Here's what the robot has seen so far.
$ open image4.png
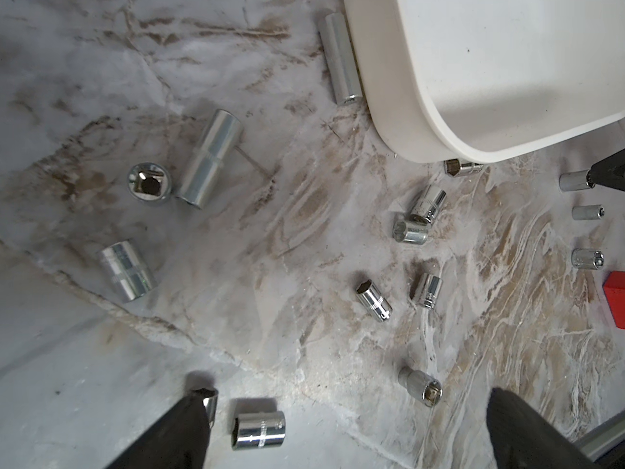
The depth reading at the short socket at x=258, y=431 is 6.7 in.
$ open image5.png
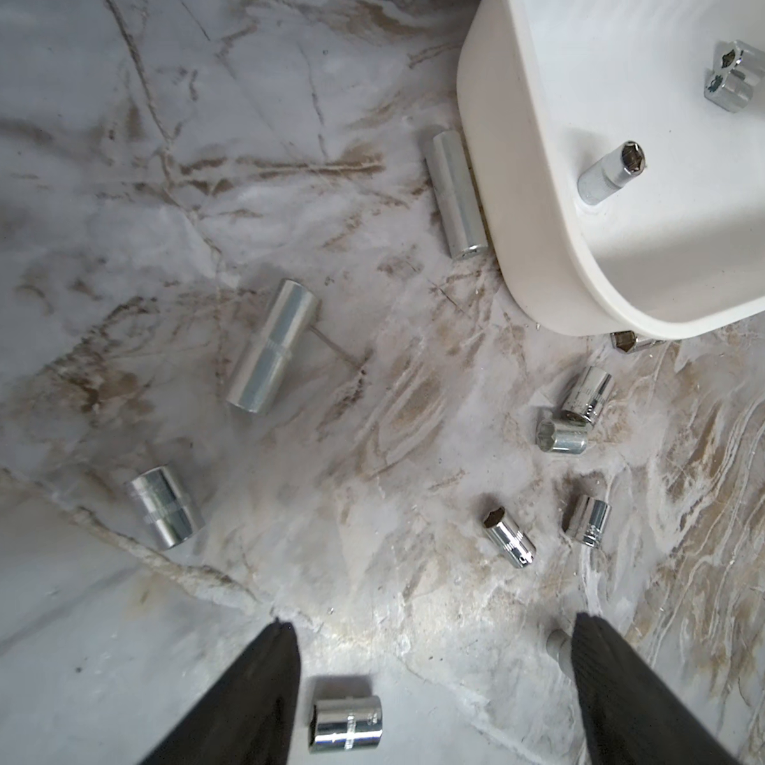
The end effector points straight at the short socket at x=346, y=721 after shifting 1.3 in left and 3.4 in down.
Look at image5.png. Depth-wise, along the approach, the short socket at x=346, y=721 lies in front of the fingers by 1.2 in.
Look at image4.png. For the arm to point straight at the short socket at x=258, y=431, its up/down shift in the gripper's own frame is 3.1 in down.
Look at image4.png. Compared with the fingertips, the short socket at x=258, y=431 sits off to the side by 1.8 in left.
